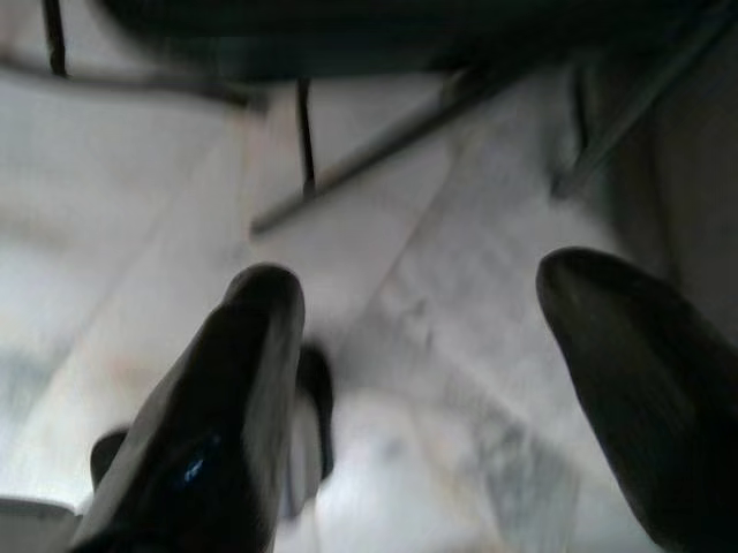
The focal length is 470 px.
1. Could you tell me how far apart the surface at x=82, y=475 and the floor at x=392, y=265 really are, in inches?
approx. 19.4 inches
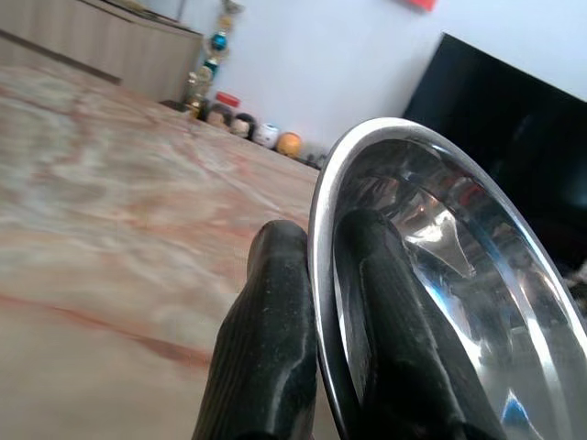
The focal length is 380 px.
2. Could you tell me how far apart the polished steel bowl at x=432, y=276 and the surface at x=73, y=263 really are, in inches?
approx. 11.2 inches
